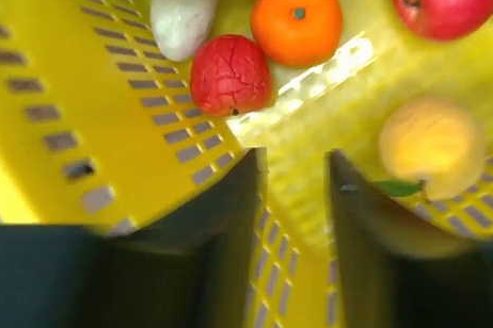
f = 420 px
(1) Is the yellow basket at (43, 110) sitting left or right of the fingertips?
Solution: left
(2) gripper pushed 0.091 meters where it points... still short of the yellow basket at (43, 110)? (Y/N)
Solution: N.
